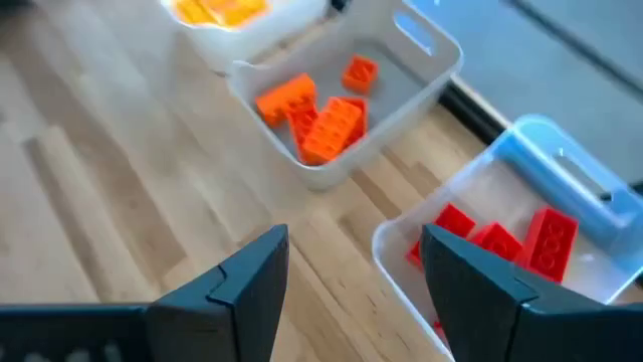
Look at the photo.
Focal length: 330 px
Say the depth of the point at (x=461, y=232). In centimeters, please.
29.8 cm.
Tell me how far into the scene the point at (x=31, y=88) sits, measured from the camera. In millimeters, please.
390 mm.
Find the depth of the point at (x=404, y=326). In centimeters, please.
29.6 cm.
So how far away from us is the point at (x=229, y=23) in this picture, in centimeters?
40.6 cm.
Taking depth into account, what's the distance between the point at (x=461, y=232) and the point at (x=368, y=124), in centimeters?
15.1 cm.
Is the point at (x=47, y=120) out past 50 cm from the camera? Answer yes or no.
No.
